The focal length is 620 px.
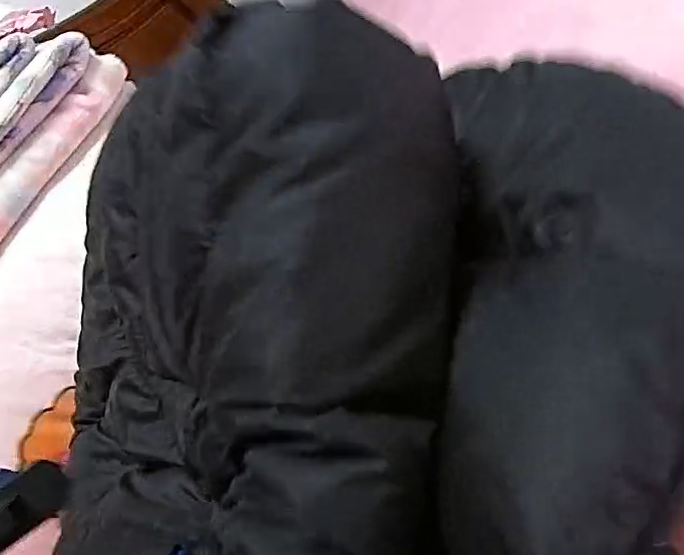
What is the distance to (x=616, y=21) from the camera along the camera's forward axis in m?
0.622

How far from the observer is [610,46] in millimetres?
595

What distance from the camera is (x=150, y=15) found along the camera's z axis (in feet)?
4.738

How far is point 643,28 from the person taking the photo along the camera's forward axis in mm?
576

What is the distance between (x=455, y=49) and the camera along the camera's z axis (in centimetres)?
85.3

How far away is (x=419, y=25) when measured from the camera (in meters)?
1.036
